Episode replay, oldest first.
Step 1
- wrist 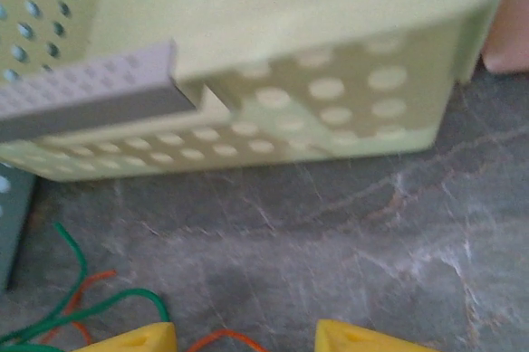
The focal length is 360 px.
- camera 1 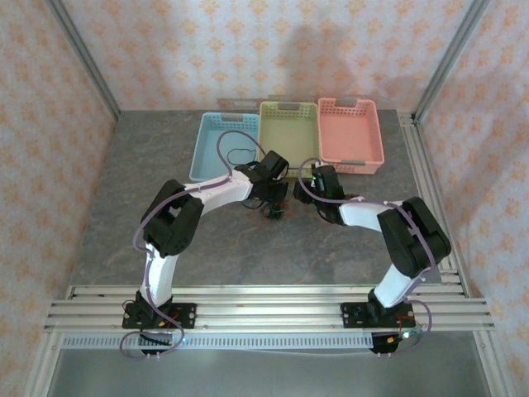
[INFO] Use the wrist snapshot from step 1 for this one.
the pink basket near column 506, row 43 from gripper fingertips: 118 millimeters.
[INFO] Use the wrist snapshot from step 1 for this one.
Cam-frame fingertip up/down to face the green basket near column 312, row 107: Up.
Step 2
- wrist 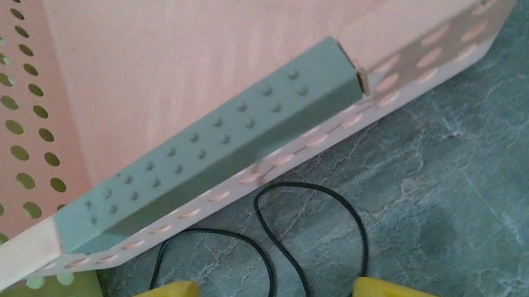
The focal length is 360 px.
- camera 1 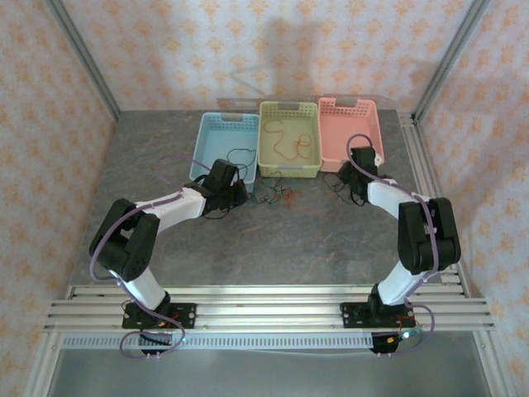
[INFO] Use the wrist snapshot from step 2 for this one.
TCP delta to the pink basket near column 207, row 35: 35 millimeters left, then 50 millimeters up, then 126 millimeters forward.
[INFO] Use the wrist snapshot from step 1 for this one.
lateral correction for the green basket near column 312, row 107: Right.
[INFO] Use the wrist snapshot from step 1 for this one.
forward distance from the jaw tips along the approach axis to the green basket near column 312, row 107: 31 millimeters.
